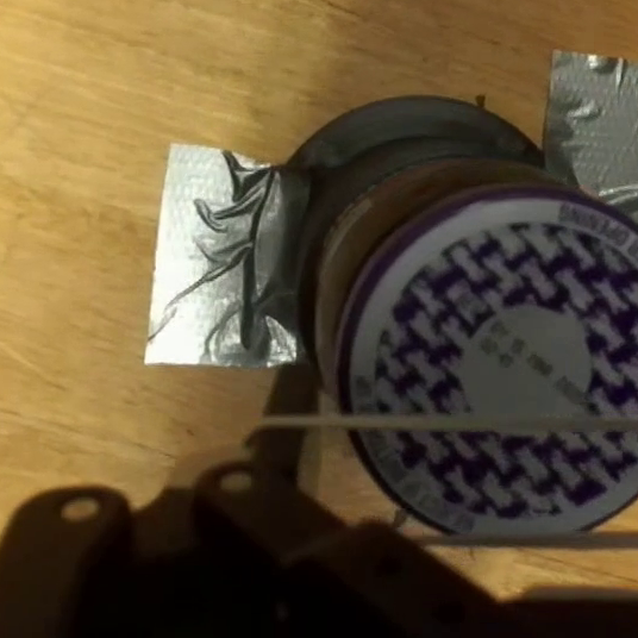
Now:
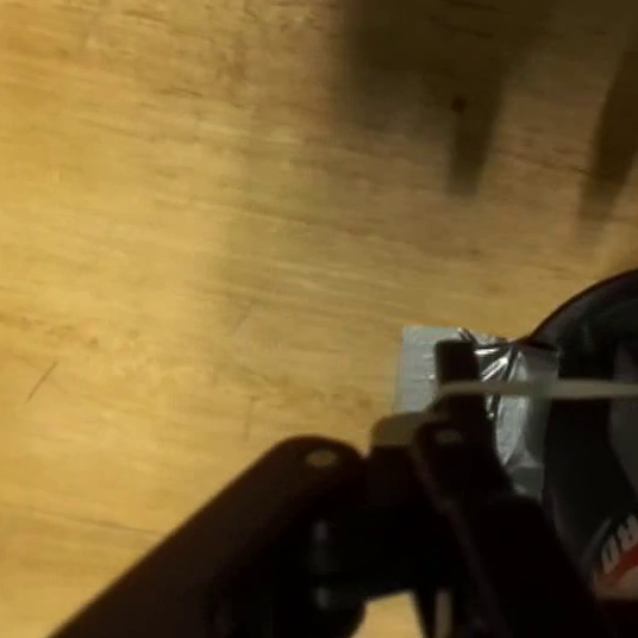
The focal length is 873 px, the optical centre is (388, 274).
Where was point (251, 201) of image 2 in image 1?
[38, 4]
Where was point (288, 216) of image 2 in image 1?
[71, 21]
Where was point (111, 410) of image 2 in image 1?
out of view
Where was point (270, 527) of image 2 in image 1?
on the gripper
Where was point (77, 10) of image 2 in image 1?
out of view
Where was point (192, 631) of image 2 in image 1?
on the gripper
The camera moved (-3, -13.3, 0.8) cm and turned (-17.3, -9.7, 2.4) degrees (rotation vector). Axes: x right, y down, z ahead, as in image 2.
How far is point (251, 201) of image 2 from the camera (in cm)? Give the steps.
Match in image 1: (38, 4)
Lens distortion: small
Without the rotation = (38, 4) rotated by (17.3, 9.7, -2.4) degrees = (145, -284)
Disparity in y = -284 - 201 = -485 px
Pixels from centre = -284 - 274 = -558 px
Depth = (focal length * move down - pixels from centre * move ahead) / disparity = (873 * (-13.3) - (-558) * 0.8) / (-485) = (-11610.9 - (-446.4)) / (-485) = -11164.5 / (-485) = 23.0 cm
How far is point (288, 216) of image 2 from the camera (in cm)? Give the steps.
Match in image 1: (71, 21)
Lens distortion: small
Without the rotation = (71, 21) rotated by (17.3, 9.7, -2.4) degrees = (182, -268)
Disparity in y = -268 - 216 = -484 px
Pixels from centre = -268 - 274 = -542 px
Depth = (focal length * move down - pixels from centre * move ahead) / disparity = (873 * (-13.3) - (-542) * 0.8) / (-484) = (-11610.9 - (-433.6)) / (-484) = -11177.3 / (-484) = 23.1 cm
